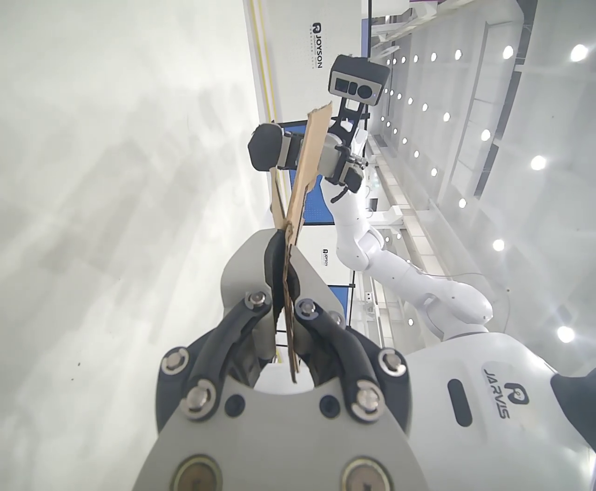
**Question:** Work out how far pixel x=331, y=34 is from the camera's viewpoint. Use feet.
**Answer:** Approx. 7.0 feet.

**Question:** Where along the depth axis is pixel x=156, y=288, counting from the camera (feet)?
**Answer:** Approx. 0.8 feet.

**Question:** What depth would a depth sensor at the camera report for pixel x=149, y=209 (feet)?
**Answer:** Approx. 0.8 feet.

**Question:** how far away is pixel x=265, y=205 from the camera in this shot
Use feet.
**Answer:** Approx. 2.3 feet.

